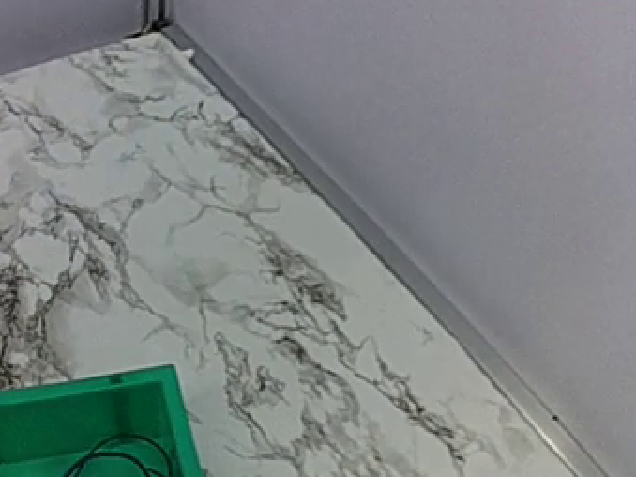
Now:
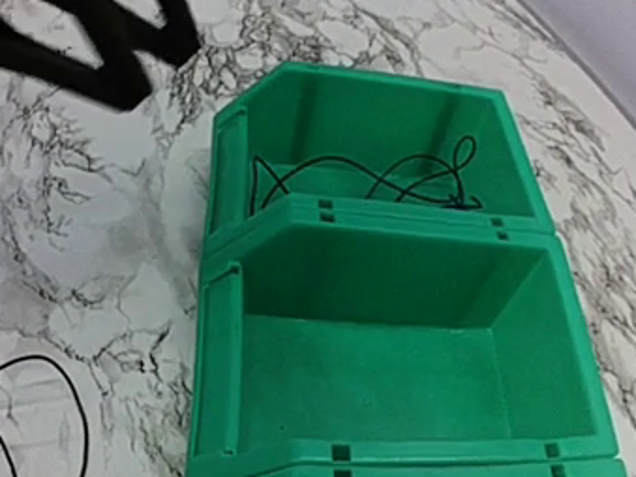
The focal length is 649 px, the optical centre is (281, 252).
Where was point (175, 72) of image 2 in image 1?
out of view
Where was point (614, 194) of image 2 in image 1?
[357, 379]
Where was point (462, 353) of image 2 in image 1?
out of view
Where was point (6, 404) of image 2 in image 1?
out of view
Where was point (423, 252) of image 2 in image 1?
out of view
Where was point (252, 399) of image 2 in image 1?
out of view
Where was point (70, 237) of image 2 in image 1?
out of view
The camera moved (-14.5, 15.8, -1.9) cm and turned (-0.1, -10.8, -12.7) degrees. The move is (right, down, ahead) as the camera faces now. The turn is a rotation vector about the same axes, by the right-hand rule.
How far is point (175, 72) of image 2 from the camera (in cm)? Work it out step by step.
Same point in image 1: out of view, so can't triangulate
Estimated depth ≈ 47.8 cm
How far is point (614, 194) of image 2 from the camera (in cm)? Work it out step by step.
Same point in image 1: (357, 379)
Lens distortion: too large to triangulate
Estimated depth ≈ 46.9 cm
